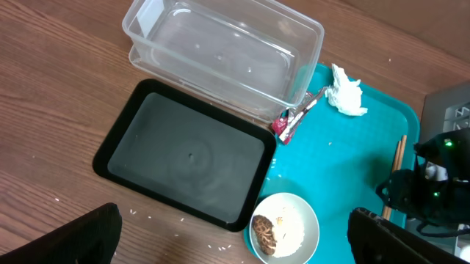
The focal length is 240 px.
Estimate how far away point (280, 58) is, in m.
0.515
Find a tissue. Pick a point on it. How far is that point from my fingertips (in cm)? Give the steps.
Where the fingertips would meet: at (233, 217), depth ~ 9.5 cm
Tissue: at (343, 92), depth ~ 48.6 cm
Ahead = object depth - fingertip depth = 48.6 - 9.5 = 39.1 cm
Right of the fingertips ~ 22.1 cm
Down from the fingertips ~ -11.6 cm
Straight-line distance = sqrt(ahead**2 + right**2 + down**2) = sqrt(39.1**2 + 22.1**2 + (-11.6)**2) = 46.4 cm
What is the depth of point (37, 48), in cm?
43.0
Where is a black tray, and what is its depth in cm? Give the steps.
Pixel: (183, 152)
Edges: (115, 122), (261, 185)
Apparent span = sqrt((261 - 115)**2 + (185 - 122)**2) = 159 px
Physical span ~ 28.4 cm
Distance = focal length * physical span / apparent span = 240 * 28.4 / 159 = 42.9 cm
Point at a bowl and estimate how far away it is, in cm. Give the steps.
Pixel: (281, 201)
Edges: (250, 228), (319, 228)
Apparent span = 319 - 250 = 69 px
Physical span ~ 12.2 cm
Distance = focal length * physical span / apparent span = 240 * 12.2 / 69 = 42.4 cm
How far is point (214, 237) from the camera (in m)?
0.408
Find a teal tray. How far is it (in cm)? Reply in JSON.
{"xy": [332, 173], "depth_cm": 47.7}
